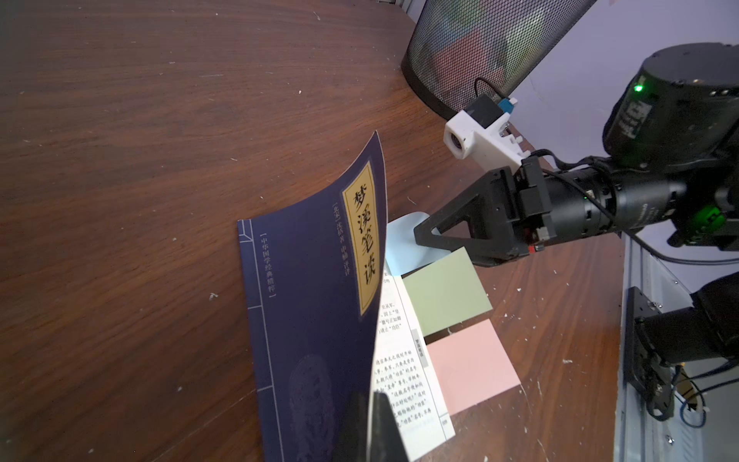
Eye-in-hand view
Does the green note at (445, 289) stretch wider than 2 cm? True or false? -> true
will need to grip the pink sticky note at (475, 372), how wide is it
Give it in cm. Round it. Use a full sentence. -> Side to side, the width of the pink sticky note at (475, 372) is about 6 cm.
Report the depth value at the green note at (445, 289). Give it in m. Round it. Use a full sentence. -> Relative to the camera, the green note at (445, 289) sits at a depth of 0.22 m.
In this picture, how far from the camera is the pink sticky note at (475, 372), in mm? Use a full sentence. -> The z-distance from the camera to the pink sticky note at (475, 372) is 210 mm.
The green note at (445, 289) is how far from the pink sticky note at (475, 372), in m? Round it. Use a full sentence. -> Going straight from the pink sticky note at (475, 372) to the green note at (445, 289) covers 0.07 m.
